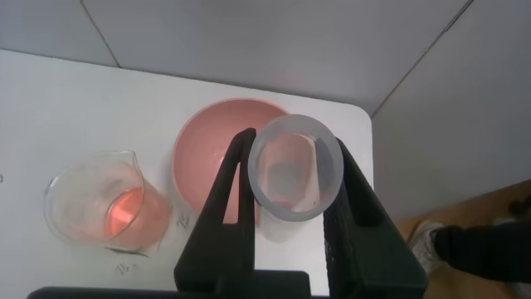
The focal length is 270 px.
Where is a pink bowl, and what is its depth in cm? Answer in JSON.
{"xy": [235, 115], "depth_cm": 32.2}
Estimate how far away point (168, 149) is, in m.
0.35
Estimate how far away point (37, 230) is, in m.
0.30
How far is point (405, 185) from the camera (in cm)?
69.2
